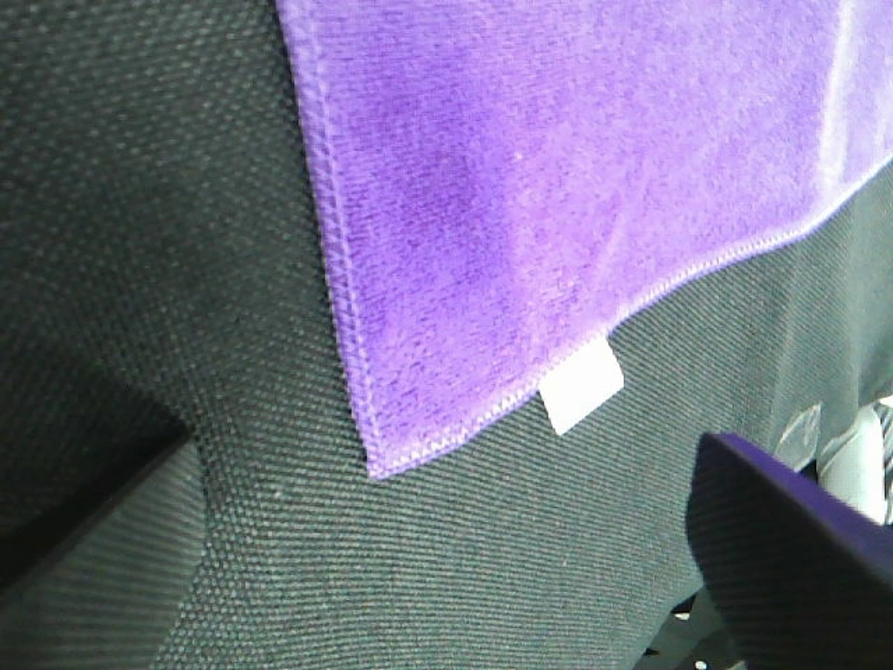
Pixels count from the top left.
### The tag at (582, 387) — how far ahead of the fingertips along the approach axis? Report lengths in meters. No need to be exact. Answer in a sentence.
The approach-axis offset between the TCP and the tag at (582, 387) is 0.07 m.

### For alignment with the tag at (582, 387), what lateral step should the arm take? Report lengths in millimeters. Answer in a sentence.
Seen from the wrist camera, the tag at (582, 387) is offset from the fingertips by 40 mm right.

